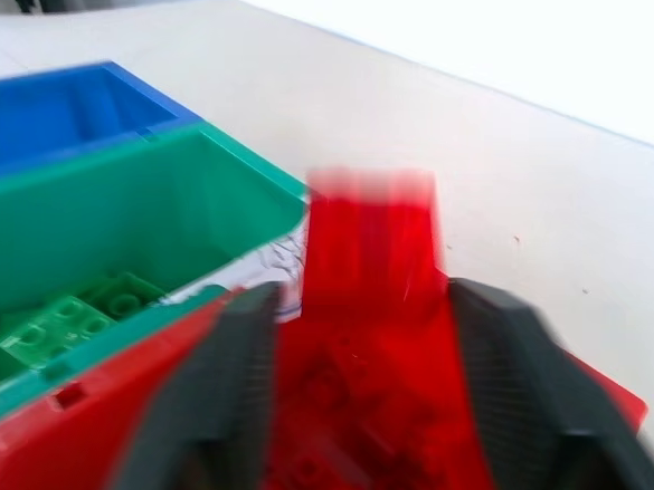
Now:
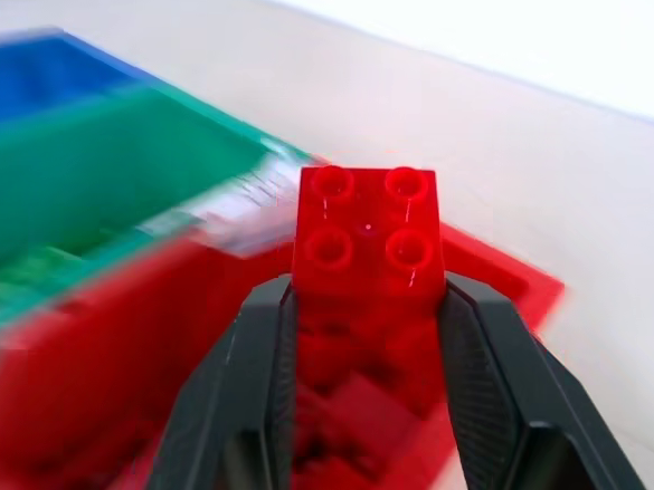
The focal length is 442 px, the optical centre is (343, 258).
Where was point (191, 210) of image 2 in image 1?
[219, 280]
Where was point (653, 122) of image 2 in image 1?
out of view
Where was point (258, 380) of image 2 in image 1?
on the gripper
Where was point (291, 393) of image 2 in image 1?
on the gripper
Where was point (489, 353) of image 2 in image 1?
on the gripper
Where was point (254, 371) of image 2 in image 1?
on the gripper
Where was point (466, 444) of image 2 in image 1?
on the gripper
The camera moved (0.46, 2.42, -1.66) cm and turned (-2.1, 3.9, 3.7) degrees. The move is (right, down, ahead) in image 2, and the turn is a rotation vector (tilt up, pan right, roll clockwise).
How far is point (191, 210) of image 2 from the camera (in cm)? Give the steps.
In image 1: (219, 280)
Lens distortion: small
With the camera's turn undone = (219, 280) rotated by (2.1, -3.9, -3.7) degrees = (187, 273)
Disparity in y = 273 - 210 = 63 px
Pixels from centre = 273 - 258 = 15 px
Depth = (focal length * move down - pixels from centre * move ahead) / disparity = (442 * 2.42 - 15 * (-1.66)) / 63 = (1069.64 - (-24.9)) / 63 = 1094.54 / 63 = 17.4 cm
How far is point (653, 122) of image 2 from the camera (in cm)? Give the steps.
In image 1: out of view, so can't triangulate
Depth by eye ≈ 44.1 cm
